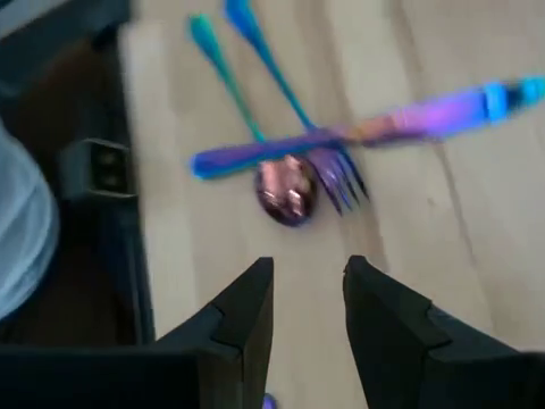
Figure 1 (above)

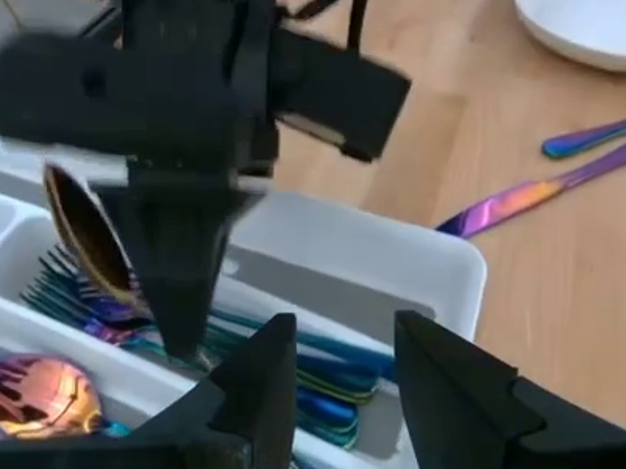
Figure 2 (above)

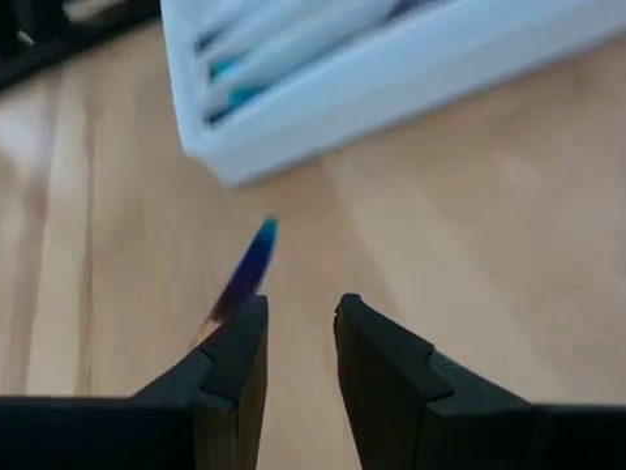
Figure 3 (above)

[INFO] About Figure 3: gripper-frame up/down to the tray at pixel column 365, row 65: 0.065 meters up
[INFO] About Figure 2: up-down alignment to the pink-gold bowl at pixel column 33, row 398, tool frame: 0.094 meters down
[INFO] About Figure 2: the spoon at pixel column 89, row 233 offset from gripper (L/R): 0.101 meters to the left
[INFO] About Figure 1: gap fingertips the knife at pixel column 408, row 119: 0.158 meters
